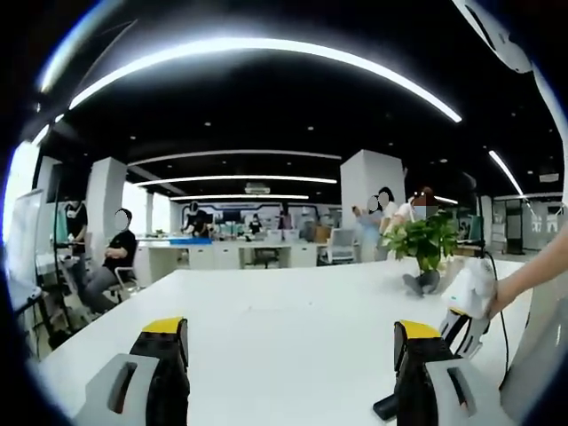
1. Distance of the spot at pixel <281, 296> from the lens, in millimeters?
The spot at pixel <281, 296> sits about 671 millimeters away.
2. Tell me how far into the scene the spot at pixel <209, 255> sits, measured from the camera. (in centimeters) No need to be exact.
258 centimeters or so.
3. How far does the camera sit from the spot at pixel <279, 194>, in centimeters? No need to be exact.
515 centimeters.
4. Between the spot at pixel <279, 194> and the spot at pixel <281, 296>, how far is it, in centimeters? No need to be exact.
~466 centimeters
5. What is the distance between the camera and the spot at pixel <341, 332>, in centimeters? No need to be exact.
Its depth is about 40 centimeters.
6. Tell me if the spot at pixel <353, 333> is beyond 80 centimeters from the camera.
No.
